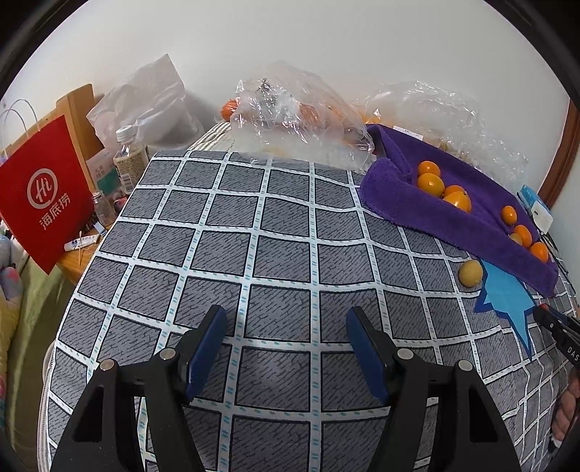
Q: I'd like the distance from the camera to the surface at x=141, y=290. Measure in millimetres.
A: 118 mm
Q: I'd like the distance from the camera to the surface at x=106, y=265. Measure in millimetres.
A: 124 mm
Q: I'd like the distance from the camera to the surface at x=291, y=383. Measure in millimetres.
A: 98 mm
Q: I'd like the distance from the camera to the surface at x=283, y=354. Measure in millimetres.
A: 108 mm
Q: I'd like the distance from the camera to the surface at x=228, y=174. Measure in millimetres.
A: 192 mm
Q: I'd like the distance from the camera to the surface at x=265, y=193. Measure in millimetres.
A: 186 mm
